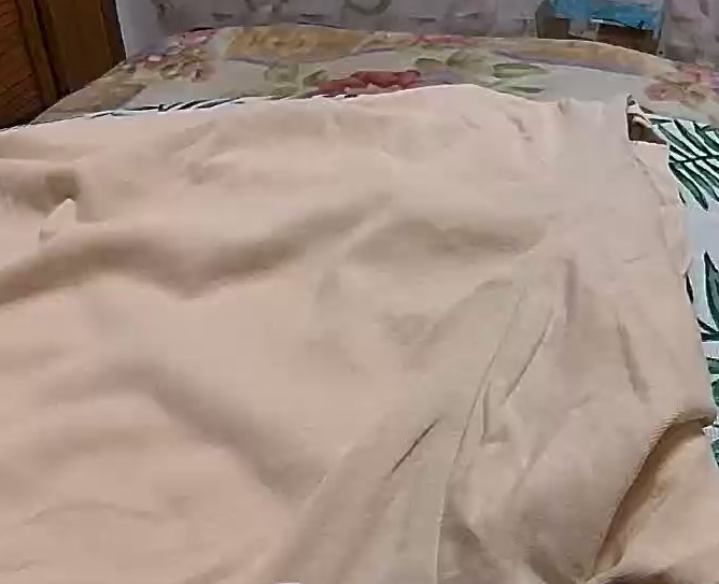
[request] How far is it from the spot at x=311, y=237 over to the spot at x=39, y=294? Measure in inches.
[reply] The Euclidean distance from the spot at x=311, y=237 to the spot at x=39, y=294 measures 4.3 inches.
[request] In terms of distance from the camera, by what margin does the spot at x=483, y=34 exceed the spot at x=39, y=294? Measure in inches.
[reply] The depth offset of the spot at x=483, y=34 relative to the spot at x=39, y=294 is 66.4 inches.
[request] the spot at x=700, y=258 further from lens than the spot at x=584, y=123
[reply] No.
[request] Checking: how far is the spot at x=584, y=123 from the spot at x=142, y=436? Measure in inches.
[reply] The straight-line distance between the spot at x=584, y=123 and the spot at x=142, y=436 is 8.9 inches.
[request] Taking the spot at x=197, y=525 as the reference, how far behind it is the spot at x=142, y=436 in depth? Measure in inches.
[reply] Along the optical axis, the spot at x=142, y=436 is offset behind the spot at x=197, y=525 by 1.0 inches.
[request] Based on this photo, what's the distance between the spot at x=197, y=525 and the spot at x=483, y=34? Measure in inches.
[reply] Going straight from the spot at x=197, y=525 to the spot at x=483, y=34 covers 79.0 inches.
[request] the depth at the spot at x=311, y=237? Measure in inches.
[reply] The spot at x=311, y=237 appears at a camera distance of 9.4 inches.
